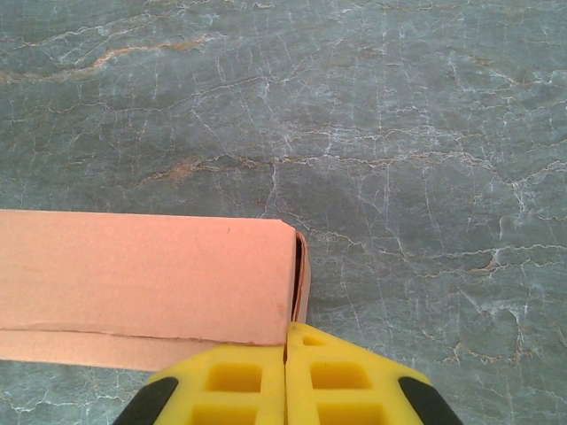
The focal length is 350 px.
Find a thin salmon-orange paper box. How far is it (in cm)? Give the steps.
Pixel: (130, 291)
Opposite edges: (150, 369), (156, 216)
Span in pixels = √((156 - 150)² + (369 - 216)²) = 153 px
Actual span ≈ 4.2 cm
Distance = focal length × actual span / span in pixels = 350 × 4.2 / 153 = 9.6 cm
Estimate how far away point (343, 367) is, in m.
0.07
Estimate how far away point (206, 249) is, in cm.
9.7
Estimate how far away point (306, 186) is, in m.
0.22
